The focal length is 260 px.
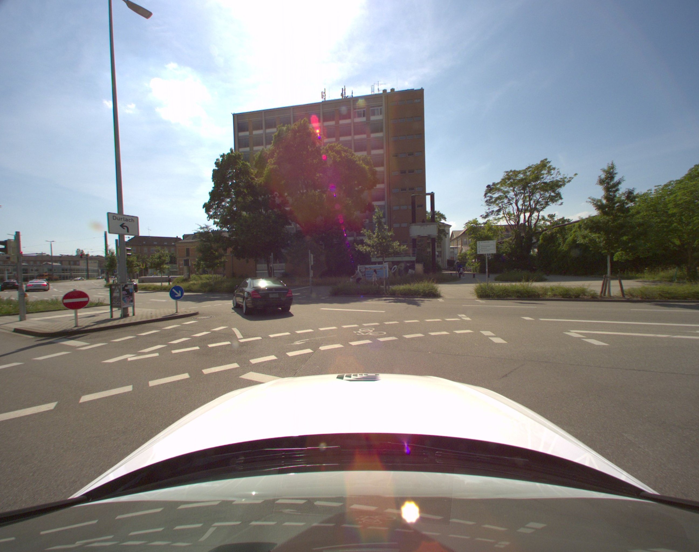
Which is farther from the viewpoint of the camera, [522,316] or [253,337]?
[522,316]

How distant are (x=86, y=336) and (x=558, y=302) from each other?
60.4ft

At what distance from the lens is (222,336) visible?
270 inches

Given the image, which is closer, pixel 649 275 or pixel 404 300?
pixel 404 300

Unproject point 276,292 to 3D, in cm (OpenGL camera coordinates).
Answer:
(-300, -69, -1008)

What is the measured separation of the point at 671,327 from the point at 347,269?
1213 inches

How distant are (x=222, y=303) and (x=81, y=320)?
20.0ft

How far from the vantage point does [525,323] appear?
25.1ft

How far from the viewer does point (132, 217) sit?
397 inches

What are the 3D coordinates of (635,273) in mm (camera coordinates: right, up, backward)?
(24157, 46, -22456)

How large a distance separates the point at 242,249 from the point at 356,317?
26134 mm

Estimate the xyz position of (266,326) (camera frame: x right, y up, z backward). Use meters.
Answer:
(-2.67, -1.55, -7.90)

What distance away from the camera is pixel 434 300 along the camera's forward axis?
14.9 m

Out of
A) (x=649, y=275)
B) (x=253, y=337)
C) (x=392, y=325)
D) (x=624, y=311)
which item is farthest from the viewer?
(x=649, y=275)

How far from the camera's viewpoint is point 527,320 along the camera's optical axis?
329 inches

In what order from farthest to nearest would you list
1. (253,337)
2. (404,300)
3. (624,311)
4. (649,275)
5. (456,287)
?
1. (649,275)
2. (456,287)
3. (404,300)
4. (624,311)
5. (253,337)

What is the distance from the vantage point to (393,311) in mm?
10799

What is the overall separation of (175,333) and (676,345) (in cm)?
1174

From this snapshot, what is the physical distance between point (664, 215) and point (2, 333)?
111 feet

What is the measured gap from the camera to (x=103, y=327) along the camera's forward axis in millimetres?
8039

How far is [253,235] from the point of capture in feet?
89.6

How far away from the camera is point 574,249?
2845cm

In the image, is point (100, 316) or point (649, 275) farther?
point (649, 275)
